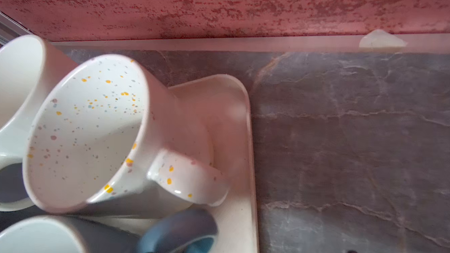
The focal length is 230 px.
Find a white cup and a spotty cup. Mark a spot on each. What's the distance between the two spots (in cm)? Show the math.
White cup: pixel (12, 83), depth ≈ 17.1 cm
Spotty cup: pixel (118, 113), depth ≈ 17.1 cm
Gap in the image plane ≈ 8.3 cm
Depth gap = 17.1 − 17.1 = 0.0 cm
Distance = √(gap in the image plane² + depth gap²) = √(8.3² + 0.0²) = 8.3 cm
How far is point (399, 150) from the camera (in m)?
0.160
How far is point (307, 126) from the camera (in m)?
0.186
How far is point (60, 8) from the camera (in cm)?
31.0
